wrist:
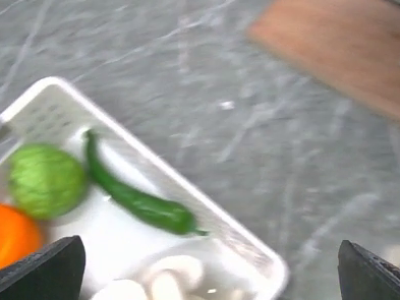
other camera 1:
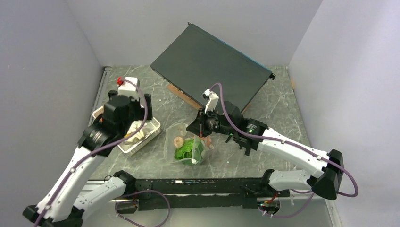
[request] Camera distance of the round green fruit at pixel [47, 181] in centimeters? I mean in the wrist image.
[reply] 40.2
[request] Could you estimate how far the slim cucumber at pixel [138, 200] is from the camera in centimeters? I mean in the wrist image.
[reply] 43.0
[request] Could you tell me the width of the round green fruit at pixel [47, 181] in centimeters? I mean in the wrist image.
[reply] 7.0
